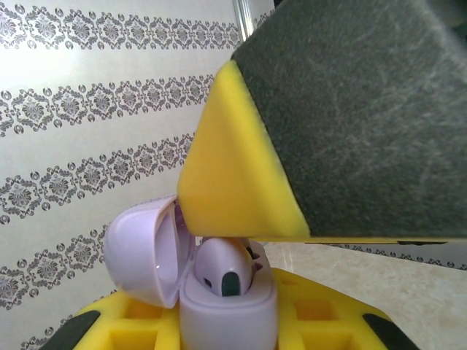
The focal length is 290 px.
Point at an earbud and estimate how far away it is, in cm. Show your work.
Pixel: (224, 265)
Endpoints: (224, 238), (224, 296)
Size in the image = 296 - 238 = 58 px
Physical size ≈ 1.2 cm
Depth = focal length × physical size / size in the image = 290 × 1.2 / 58 = 6.0 cm
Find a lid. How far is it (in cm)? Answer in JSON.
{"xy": [149, 246], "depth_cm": 5.8}
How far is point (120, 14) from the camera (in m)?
0.59
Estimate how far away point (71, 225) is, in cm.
52.3
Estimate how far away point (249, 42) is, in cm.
5.2
